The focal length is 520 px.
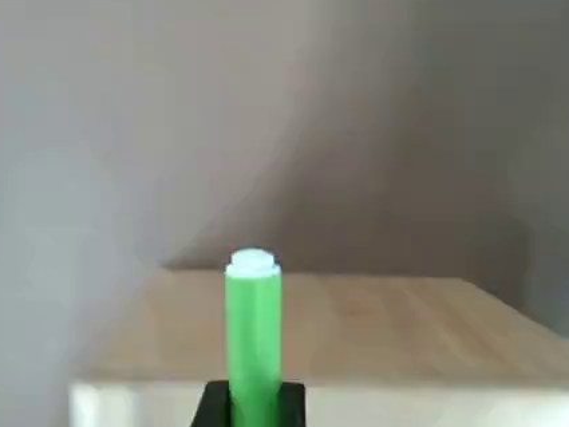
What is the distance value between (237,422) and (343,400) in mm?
92

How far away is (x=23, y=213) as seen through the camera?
0.414 metres

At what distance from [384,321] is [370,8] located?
0.814 feet

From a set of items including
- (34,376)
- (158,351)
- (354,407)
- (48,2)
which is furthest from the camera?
(34,376)

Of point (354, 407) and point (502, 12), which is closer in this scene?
point (354, 407)

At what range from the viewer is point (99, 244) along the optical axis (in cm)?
42.1

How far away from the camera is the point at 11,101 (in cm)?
40.3

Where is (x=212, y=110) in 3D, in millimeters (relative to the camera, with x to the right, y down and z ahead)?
(-57, -81, 415)

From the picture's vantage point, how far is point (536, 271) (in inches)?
17.73

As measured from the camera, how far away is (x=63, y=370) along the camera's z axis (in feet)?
1.413

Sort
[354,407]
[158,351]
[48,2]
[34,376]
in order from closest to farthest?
1. [354,407]
2. [158,351]
3. [48,2]
4. [34,376]

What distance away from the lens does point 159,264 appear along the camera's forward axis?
42.5cm

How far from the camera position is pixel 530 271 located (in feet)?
1.477

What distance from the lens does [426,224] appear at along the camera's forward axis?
0.438 meters

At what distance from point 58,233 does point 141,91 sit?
0.132m

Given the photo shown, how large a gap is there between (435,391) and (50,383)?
0.344 meters

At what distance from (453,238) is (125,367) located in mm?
308

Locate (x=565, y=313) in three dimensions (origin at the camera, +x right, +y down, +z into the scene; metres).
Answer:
(0.251, 0.090, 0.457)

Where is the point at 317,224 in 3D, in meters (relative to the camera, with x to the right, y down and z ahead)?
(0.028, 0.009, 0.431)

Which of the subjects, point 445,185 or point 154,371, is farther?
point 445,185

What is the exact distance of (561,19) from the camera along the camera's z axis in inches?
16.73

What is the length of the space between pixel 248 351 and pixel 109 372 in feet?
0.364

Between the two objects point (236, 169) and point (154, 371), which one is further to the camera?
point (236, 169)
